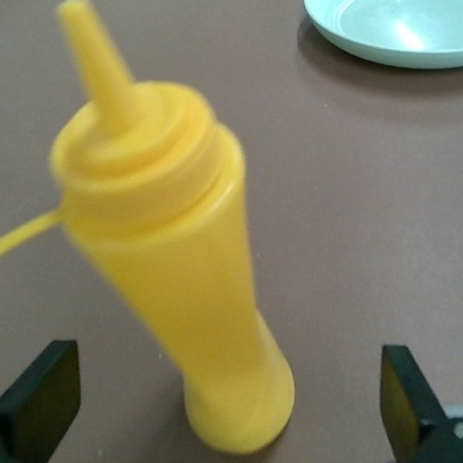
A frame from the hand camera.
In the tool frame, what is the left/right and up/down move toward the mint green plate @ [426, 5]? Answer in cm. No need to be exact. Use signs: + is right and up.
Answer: +15, +17
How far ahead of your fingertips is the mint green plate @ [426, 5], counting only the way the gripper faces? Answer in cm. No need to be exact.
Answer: 30
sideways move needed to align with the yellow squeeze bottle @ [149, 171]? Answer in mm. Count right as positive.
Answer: -14
